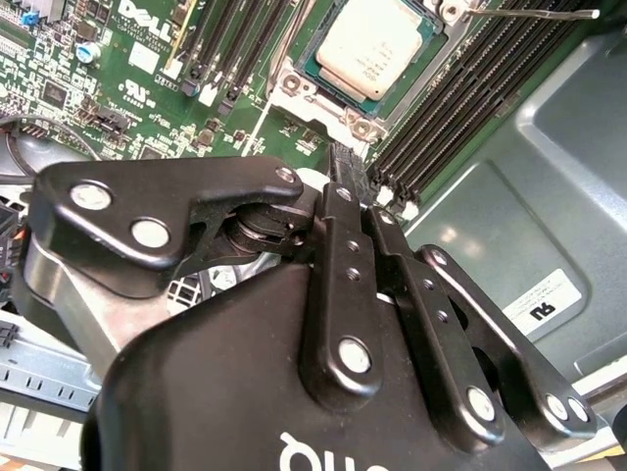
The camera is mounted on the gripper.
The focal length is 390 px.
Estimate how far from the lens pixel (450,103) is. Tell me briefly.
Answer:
The depth of pixel (450,103) is 217 mm.
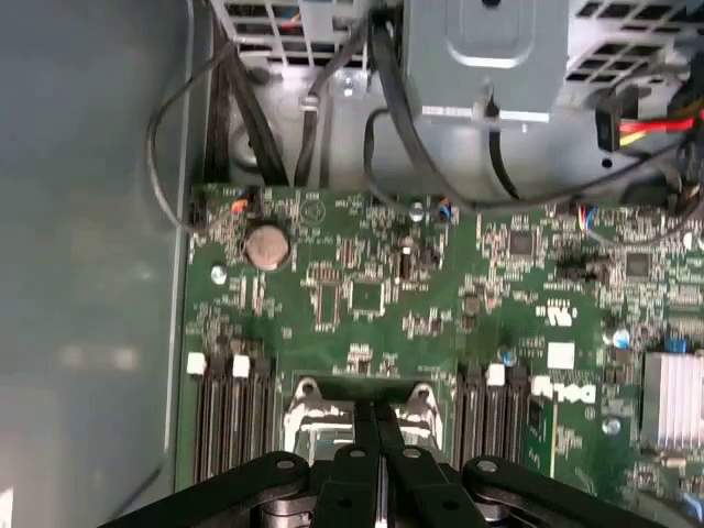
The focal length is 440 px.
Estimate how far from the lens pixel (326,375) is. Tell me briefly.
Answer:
The depth of pixel (326,375) is 214 mm.
